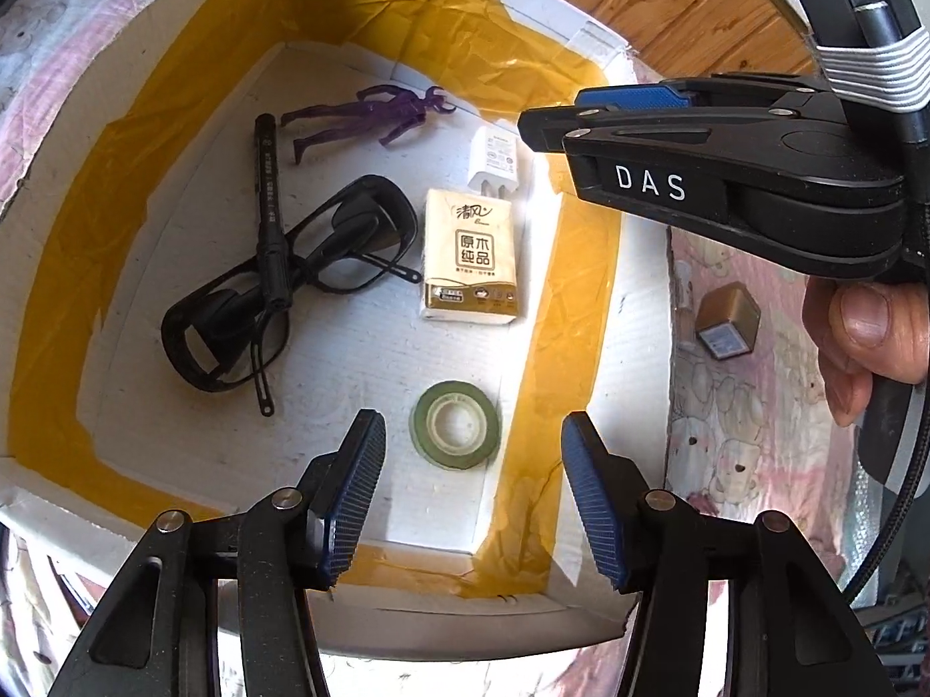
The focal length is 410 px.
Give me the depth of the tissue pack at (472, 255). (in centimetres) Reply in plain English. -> Looking through the camera, the tissue pack at (472, 255) is about 22.4 cm away.
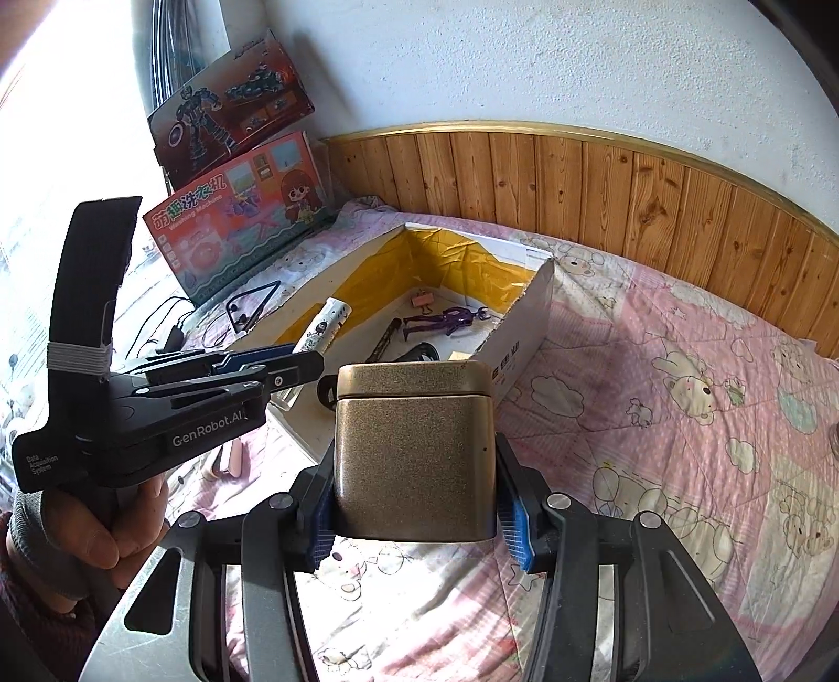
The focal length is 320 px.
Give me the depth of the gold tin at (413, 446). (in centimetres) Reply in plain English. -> Looking through the camera, the gold tin at (413, 446) is about 8.5 cm away.
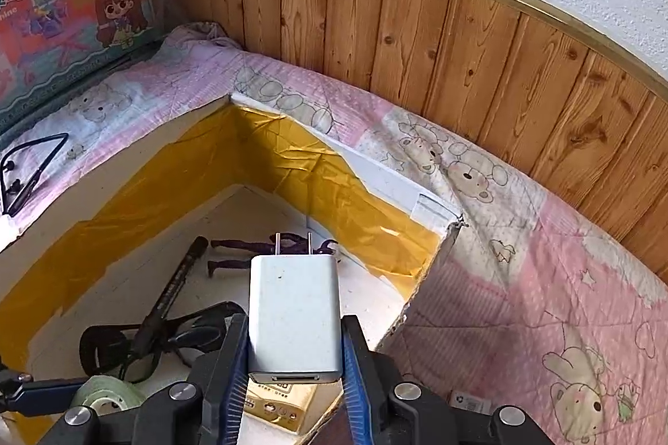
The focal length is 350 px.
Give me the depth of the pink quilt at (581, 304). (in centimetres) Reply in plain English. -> Looking through the camera, the pink quilt at (581, 304) is about 29.1 cm away.
